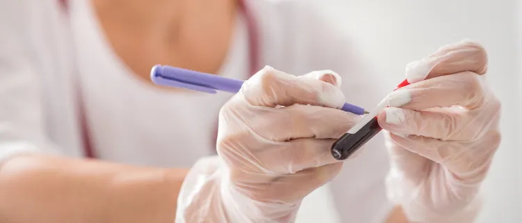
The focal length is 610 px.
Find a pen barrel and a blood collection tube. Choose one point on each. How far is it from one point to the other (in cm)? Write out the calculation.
Pen barrel: at (202, 79), depth ≈ 42.7 cm
Blood collection tube: at (360, 132), depth ≈ 39.8 cm
Gap in the image plane ≈ 11.1 cm
Depth gap = 42.7 - 39.8 = 2.9 cm
Distance = √(gap in the image plane² + depth gap²) = √(11.1² + 2.9²) = 11.5 cm
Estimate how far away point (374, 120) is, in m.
0.409
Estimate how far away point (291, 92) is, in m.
0.419
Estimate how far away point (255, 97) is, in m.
0.420
